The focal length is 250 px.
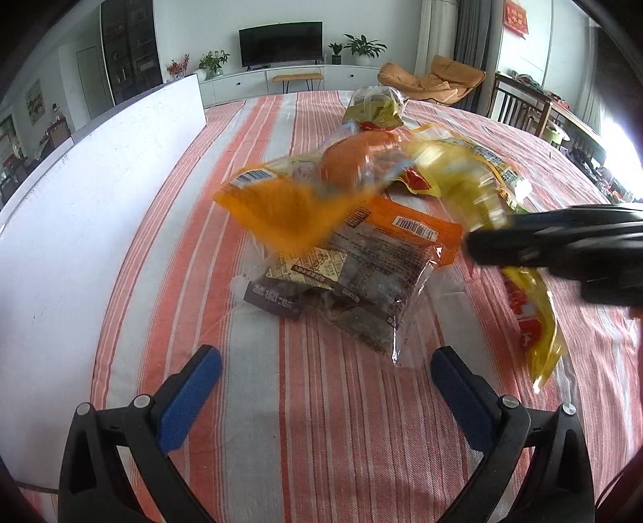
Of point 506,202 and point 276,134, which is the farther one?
point 276,134

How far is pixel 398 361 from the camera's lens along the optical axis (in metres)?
0.105

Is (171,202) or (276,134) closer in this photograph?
(171,202)

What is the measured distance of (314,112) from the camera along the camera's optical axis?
32.0cm

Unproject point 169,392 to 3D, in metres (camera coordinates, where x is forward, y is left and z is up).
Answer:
(0.065, 0.053, -0.040)

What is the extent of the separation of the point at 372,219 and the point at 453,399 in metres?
0.119

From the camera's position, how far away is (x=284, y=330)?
0.374ft

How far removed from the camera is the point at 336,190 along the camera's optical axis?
14.3cm

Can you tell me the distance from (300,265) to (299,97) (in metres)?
0.428

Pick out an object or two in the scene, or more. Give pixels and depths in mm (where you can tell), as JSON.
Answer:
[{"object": "wall TV", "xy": [280, 42]}, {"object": "white cabinet", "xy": [340, 78], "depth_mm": 1929}, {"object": "orange lounge chair", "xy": [432, 79], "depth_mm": 1343}, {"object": "striped-cloth desk", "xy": [322, 423], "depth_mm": 88}]

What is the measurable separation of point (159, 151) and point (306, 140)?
0.159 m

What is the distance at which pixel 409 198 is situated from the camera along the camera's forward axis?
18.3cm

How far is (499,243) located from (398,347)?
68mm

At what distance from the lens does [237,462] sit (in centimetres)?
7.6

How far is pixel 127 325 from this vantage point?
110mm

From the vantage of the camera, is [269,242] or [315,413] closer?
[315,413]

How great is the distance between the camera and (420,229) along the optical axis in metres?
0.158

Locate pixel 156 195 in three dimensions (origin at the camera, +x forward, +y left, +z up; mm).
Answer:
(186, 159, 76)
